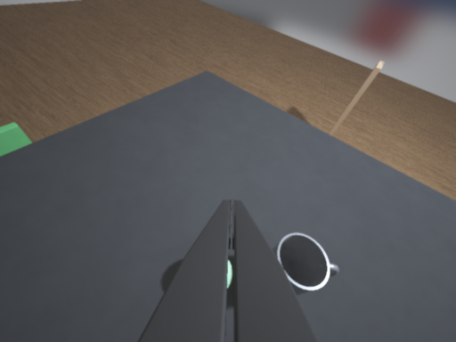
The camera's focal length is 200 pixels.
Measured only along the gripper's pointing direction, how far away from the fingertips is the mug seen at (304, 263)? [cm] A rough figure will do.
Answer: Approximately 15 cm.
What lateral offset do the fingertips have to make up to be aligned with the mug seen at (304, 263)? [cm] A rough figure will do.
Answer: About 12 cm right, I think.
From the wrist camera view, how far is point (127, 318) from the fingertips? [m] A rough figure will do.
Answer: Approximately 0.30 m.
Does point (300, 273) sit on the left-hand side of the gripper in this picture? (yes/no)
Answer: No.
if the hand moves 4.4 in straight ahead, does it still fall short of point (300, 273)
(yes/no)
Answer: Yes.
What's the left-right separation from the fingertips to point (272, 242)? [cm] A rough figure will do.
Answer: Around 8 cm right.
